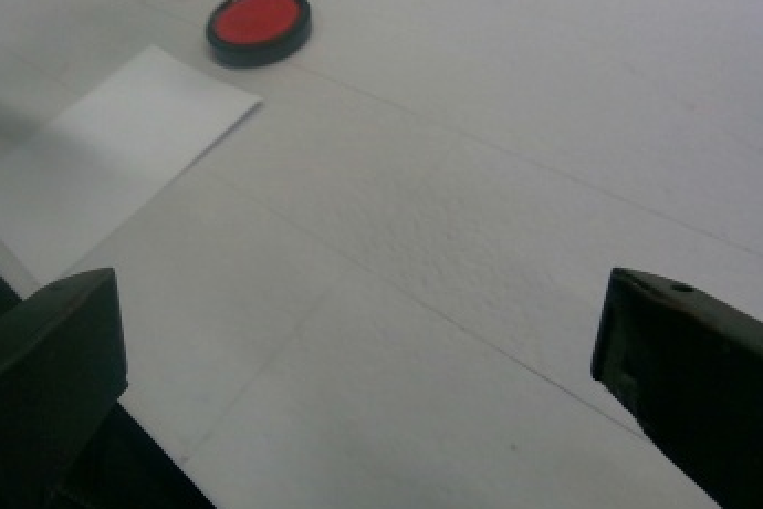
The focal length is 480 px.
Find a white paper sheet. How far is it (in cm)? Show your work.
Pixel: (78, 178)
Endpoints: (2, 239), (203, 75)
Span in the image = √((203 - 2)² + (239 - 75)²) = 259 px
Physical span ≈ 14.9 cm
Distance from the camera = focal length · physical span / span in the image = 480 · 14.9 / 259 = 27.6 cm
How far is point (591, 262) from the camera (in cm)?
19.6
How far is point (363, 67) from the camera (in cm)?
28.2
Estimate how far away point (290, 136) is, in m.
0.26
